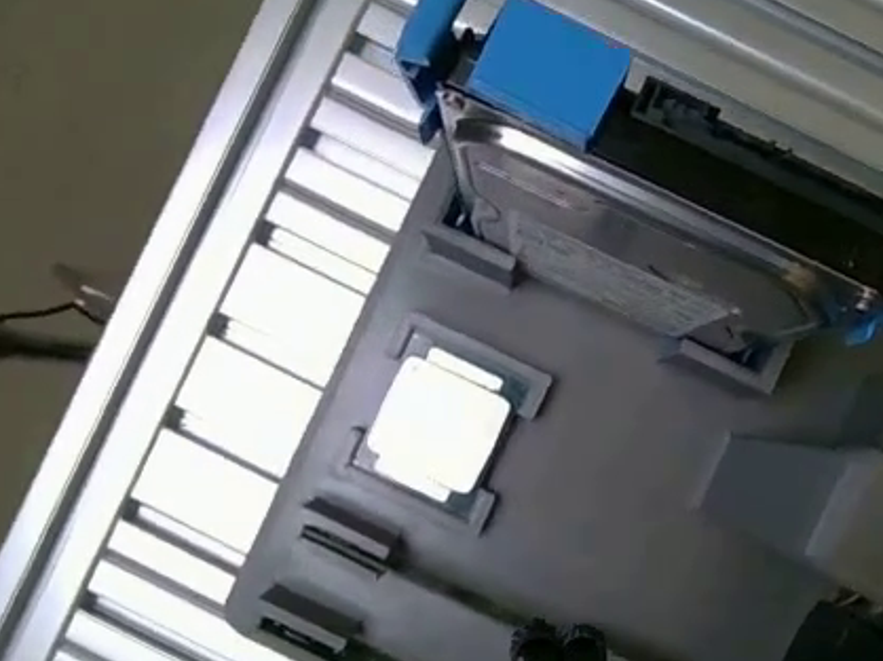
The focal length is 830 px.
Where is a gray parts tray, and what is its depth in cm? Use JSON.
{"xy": [581, 524], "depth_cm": 30.7}
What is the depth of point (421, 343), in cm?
30.0
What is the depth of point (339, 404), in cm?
31.0
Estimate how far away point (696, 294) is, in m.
0.207
